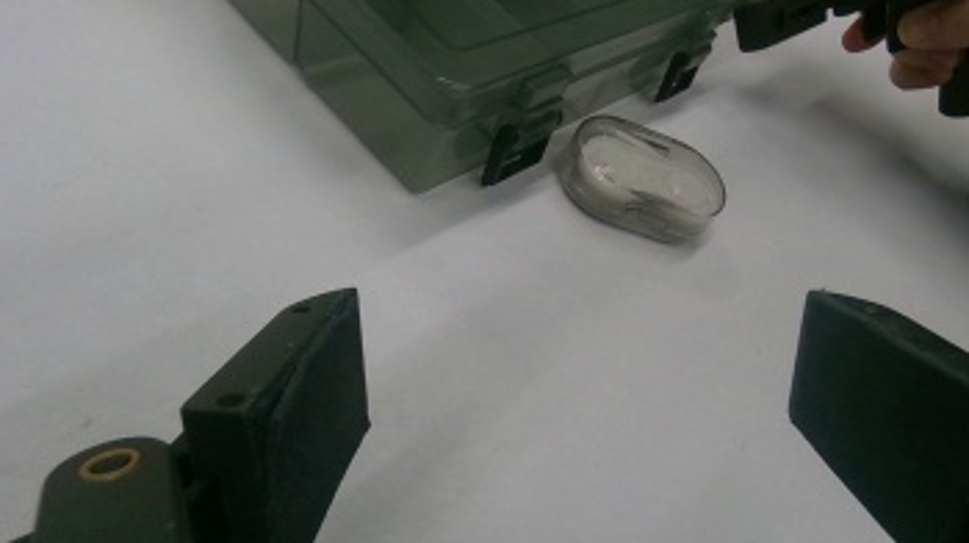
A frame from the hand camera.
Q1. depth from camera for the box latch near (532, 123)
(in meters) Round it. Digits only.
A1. 0.19

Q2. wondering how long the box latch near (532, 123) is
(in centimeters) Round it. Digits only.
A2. 4

